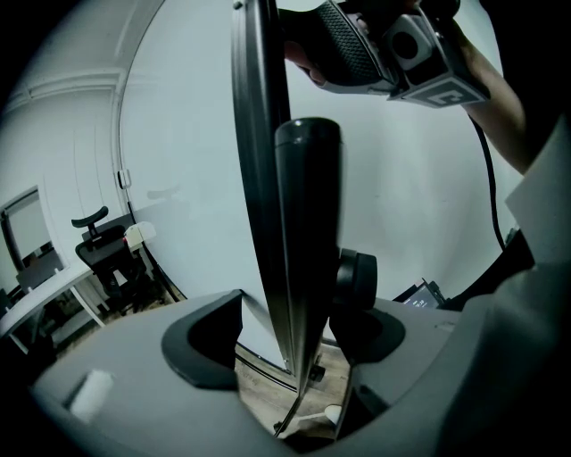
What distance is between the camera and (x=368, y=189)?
0.40 metres

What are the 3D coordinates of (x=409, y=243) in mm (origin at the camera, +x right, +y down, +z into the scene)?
(457, 64, 388)

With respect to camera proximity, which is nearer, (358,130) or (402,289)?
(358,130)

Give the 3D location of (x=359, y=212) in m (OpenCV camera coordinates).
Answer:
(0.267, -0.046, 0.444)

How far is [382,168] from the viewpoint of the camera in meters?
0.36

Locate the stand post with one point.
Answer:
[308,224]

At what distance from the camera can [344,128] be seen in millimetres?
361

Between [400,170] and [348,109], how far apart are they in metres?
0.26

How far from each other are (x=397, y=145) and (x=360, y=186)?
180 millimetres

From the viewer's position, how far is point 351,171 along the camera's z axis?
40.8cm

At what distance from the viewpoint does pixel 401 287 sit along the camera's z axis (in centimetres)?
45.1

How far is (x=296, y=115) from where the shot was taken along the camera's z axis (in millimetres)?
408

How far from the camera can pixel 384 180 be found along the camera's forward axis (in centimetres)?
36.9

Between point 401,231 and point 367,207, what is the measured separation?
156 millimetres

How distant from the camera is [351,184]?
0.42 m

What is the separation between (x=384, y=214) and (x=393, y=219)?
0.04 meters
